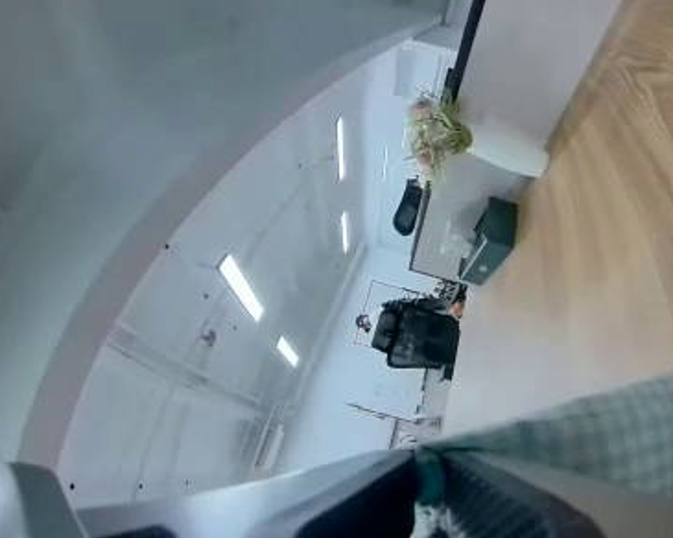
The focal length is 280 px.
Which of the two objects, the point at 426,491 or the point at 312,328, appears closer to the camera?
the point at 426,491

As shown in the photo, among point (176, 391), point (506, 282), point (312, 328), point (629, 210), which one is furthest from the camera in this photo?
point (312, 328)

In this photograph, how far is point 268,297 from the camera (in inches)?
186.00

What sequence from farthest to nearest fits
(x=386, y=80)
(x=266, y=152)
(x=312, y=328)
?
(x=312, y=328) > (x=386, y=80) > (x=266, y=152)

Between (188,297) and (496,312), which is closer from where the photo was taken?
(496,312)

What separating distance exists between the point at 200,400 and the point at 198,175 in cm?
322.4

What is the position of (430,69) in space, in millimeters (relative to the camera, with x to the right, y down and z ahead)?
(1211, -3142, 3759)

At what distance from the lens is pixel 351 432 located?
4.406 meters

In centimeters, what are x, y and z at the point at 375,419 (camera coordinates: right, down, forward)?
(54.8, 256.3, 433.8)

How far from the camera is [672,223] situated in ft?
0.403

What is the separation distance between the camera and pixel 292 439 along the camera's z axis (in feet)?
15.529

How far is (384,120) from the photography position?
4.866 meters

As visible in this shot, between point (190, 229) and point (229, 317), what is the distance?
1.447 meters

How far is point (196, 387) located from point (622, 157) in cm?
427.0

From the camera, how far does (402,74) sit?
4020mm

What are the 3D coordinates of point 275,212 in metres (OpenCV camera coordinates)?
(-0.916, -0.837, 4.357)

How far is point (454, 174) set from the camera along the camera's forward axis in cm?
66.0

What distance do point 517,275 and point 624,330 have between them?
1.118 feet

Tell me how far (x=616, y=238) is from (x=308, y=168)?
4.740 m

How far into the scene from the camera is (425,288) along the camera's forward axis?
4.698 metres

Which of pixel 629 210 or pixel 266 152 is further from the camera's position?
pixel 266 152

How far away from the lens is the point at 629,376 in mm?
128

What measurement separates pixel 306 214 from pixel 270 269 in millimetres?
1175
